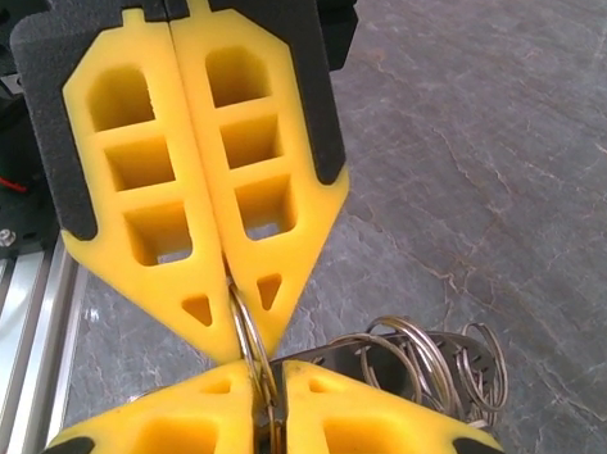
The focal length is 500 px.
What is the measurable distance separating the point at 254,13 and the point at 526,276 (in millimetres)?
278

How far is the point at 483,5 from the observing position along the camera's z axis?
541 mm

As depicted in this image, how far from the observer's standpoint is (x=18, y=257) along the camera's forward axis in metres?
0.377

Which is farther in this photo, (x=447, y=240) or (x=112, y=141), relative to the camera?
(x=447, y=240)

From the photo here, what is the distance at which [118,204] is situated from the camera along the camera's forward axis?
3.34 inches

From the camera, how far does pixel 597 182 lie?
1.172 feet

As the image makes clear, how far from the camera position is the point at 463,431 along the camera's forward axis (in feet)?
0.226

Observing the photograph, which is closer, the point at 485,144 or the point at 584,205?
the point at 584,205

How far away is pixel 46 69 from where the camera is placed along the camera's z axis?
8.1 cm

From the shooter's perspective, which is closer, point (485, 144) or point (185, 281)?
point (185, 281)

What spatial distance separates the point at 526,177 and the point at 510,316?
0.119m

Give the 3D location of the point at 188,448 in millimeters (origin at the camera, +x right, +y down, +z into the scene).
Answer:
(-17, 32, 74)

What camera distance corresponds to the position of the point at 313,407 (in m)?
0.074

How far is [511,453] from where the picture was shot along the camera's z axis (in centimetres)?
25.3

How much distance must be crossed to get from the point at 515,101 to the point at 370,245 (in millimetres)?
195

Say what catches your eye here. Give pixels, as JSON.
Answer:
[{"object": "split ring", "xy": [253, 339]}]

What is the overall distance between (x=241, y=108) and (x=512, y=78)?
424 mm

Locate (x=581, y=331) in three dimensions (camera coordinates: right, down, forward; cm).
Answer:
(15.3, 5.7, 28.9)
